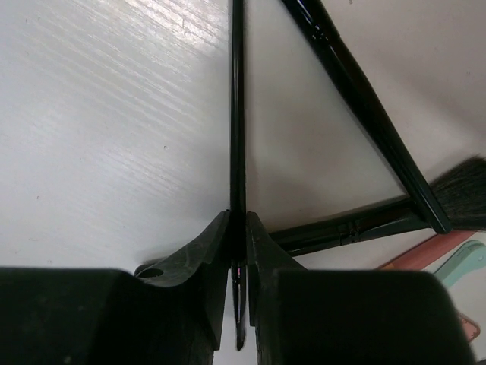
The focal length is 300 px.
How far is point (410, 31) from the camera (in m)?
0.126
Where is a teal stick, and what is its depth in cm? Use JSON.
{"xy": [465, 268], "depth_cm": 17.0}
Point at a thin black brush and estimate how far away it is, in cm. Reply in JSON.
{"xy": [237, 114], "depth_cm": 13.3}
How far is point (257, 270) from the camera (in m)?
0.077
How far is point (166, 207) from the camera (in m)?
0.151
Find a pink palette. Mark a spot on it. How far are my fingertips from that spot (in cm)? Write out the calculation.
Where the fingertips would meet: pixel (237, 218), depth ≈ 14.9 cm
Pink palette: pixel (425, 255), depth ≈ 16.4 cm
Forward = object depth - fingertip depth = 16.4 - 14.9 = 1.5 cm
Right of the fingertips ≈ 10.4 cm
Down from the fingertips ≈ 2.2 cm
Distance = √(forward² + right² + down²) = √(1.5² + 10.4² + 2.2²) = 10.7 cm
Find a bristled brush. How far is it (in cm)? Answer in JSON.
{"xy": [357, 226], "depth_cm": 15.3}
